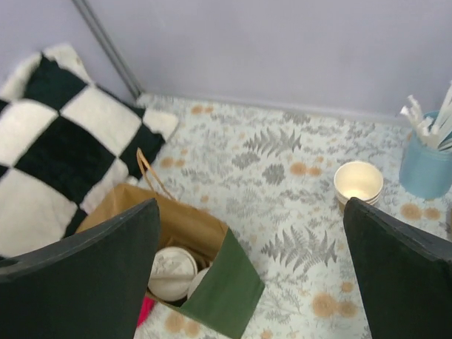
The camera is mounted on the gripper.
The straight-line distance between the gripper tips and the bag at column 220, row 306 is 0.357 metres.
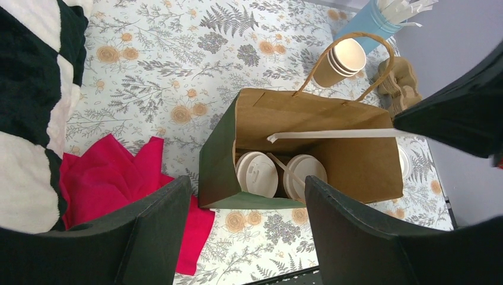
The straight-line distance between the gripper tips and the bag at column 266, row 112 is 0.200 metres.
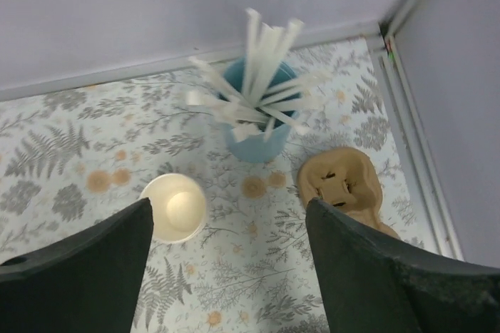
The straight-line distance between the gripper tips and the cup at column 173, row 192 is 0.252 metres.
